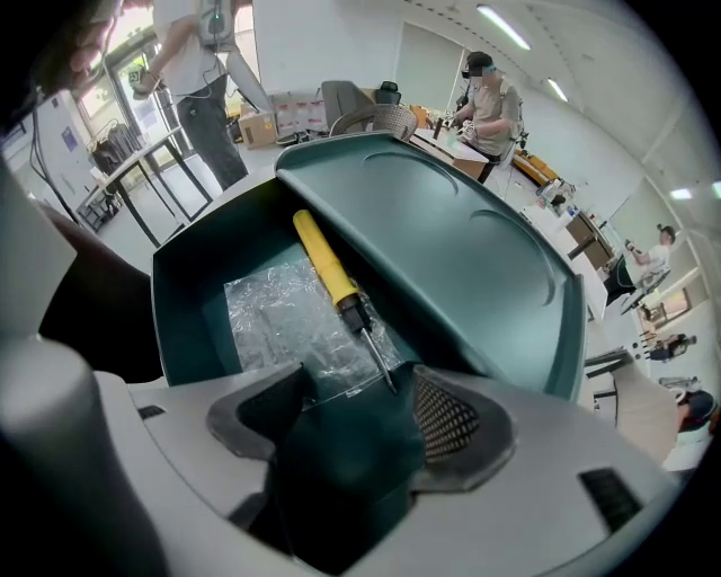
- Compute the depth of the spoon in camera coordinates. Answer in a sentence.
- I don't see a spoon.
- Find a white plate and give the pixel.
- I can't spot any white plate.
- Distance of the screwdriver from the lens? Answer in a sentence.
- That's 0.117m.
